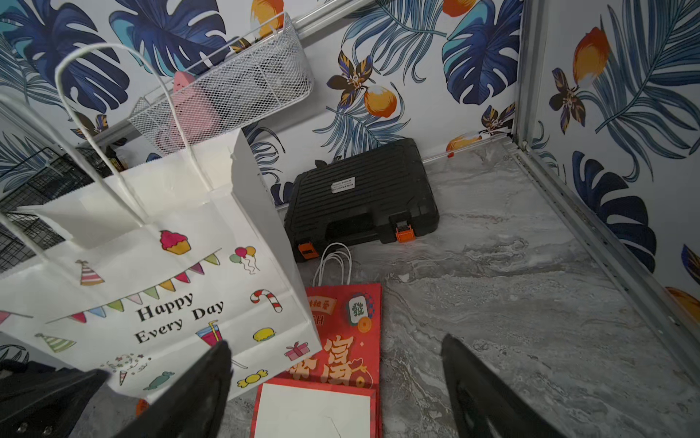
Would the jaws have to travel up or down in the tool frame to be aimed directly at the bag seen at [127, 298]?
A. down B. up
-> A.
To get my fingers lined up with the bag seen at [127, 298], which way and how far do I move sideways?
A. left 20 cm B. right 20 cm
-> A.
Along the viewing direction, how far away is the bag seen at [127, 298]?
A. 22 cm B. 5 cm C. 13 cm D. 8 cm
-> A.
